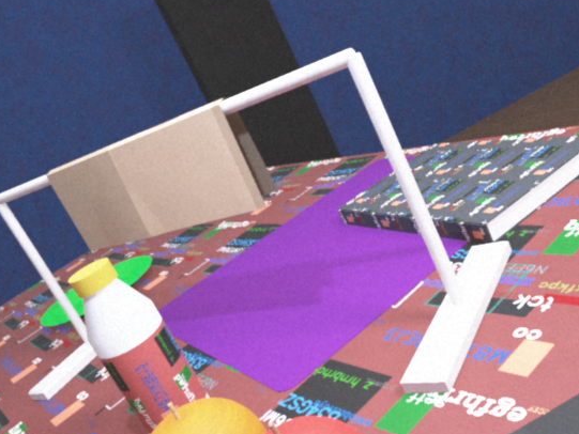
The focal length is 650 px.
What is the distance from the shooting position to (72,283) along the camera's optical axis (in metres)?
0.44

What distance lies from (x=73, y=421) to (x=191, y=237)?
1.398ft

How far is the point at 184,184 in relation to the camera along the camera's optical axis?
1.648ft

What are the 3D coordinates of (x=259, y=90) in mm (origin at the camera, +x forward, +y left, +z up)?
(432, 20, 84)

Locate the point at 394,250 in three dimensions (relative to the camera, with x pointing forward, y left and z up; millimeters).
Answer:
(596, -97, -31)

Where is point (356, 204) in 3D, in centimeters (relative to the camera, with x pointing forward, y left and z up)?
(70.1, -7.3, 1.3)

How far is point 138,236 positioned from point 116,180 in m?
0.05

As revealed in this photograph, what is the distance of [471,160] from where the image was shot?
0.66m

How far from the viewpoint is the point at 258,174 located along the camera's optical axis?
0.48m

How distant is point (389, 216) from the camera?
632mm

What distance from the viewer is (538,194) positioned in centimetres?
54.2

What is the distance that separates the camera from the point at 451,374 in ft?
1.25

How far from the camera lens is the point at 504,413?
0.34 metres

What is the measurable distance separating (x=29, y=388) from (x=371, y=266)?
0.40 meters

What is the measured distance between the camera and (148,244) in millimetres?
1063
